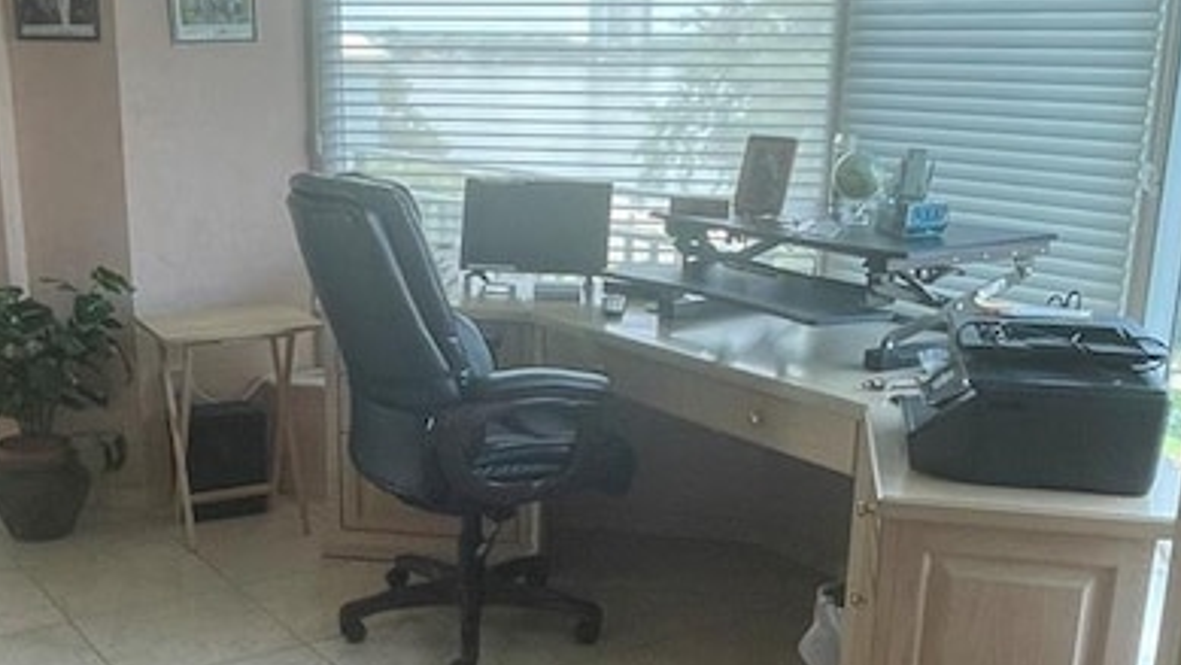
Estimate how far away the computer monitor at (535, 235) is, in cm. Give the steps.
Edges: (460, 223), (610, 231)
True size ≈ 39.4 cm
Size in the image = √((610 - 460)² + (231 - 223)²) = 150 px
Focal length ≈ 1350 px
Distance = focal length × true size / size in the image = 1350 × 39.4 / 150 = 354.6 cm
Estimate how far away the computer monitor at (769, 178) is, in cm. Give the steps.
Edges: (774, 135), (753, 223)
True size ≈ 22.1 cm
Size in the image = √((774 - 753)² + (223 - 135)²) = 90 px
Distance = focal length × true size / size in the image = 1350 × 22.1 / 90 = 331.5 cm
